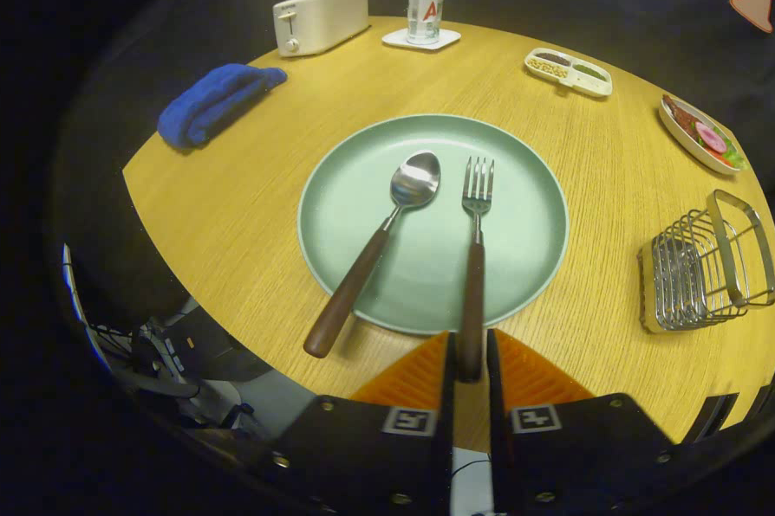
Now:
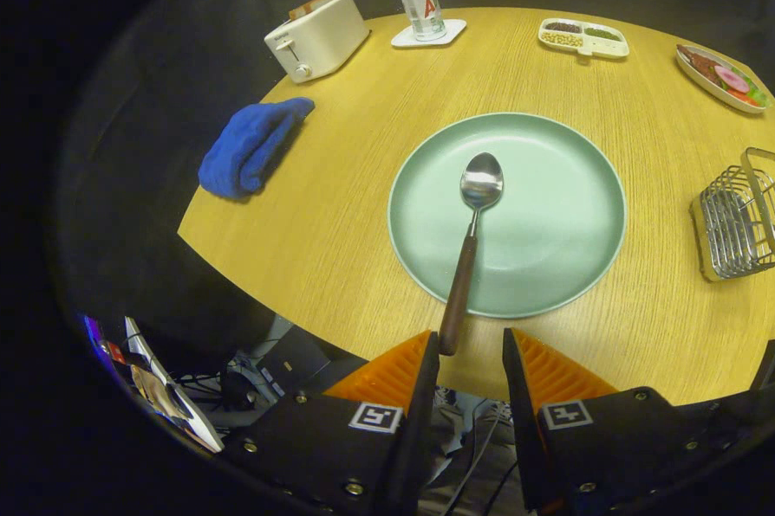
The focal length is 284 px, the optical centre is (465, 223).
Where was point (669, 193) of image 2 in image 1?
[619, 234]
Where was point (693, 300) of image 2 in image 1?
[628, 350]
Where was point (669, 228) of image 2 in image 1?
[612, 266]
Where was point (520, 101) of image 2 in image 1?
[484, 113]
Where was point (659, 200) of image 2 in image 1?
[606, 235]
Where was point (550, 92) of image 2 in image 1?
[518, 110]
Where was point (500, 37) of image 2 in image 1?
[490, 53]
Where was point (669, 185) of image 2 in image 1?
[622, 222]
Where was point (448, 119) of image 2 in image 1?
[406, 116]
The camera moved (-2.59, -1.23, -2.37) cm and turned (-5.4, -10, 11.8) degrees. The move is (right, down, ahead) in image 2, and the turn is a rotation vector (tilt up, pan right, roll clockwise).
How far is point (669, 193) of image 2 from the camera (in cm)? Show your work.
Same point in image 1: (619, 234)
Lens distortion: too large to triangulate
Estimated depth: about 22.8 cm
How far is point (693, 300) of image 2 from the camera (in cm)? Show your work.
Same point in image 1: (628, 350)
Lens distortion: too large to triangulate
Estimated depth: about 18.0 cm
